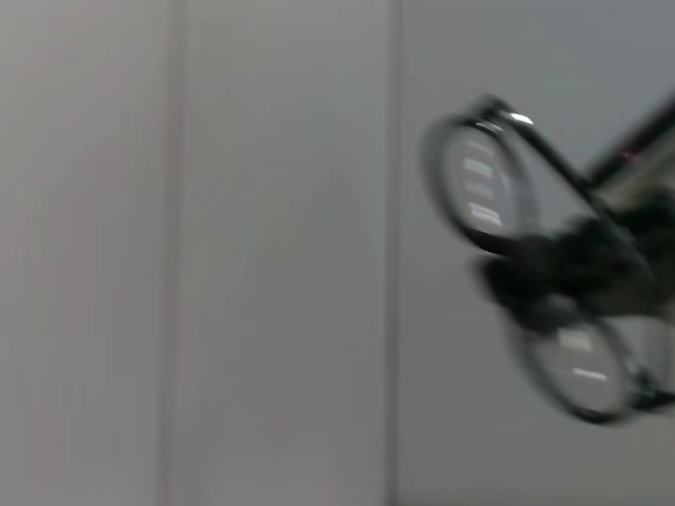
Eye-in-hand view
> Which is the closer of the two, point x=104, y=63 or point x=420, y=33? Answer in a sentence.
It looks like point x=104, y=63 is nearer.
> Distance from camera to point x=660, y=58: does it exceed 200 centimetres? Answer yes or no.
No.
> In this image, is point x=468, y=49 over 30 centimetres away from the camera? Answer yes or no.
Yes.
> the depth at point x=617, y=457? A rough figure will do. Tell me briefly.
Somewhere near 73 centimetres.
> What is the distance between the camera and point x=56, y=458? A rough figure will do. Answer in a sentence.
It's roughly 41 centimetres from the lens.
> What's the camera's distance to point x=261, y=148? A rough figure will do. Tell me briefly.
61 centimetres.
> What's the as-the-crow-flies distance from point x=660, y=58 to point x=261, y=148? A rough figure will do. Tell me briefly.
Around 43 centimetres, point to point.
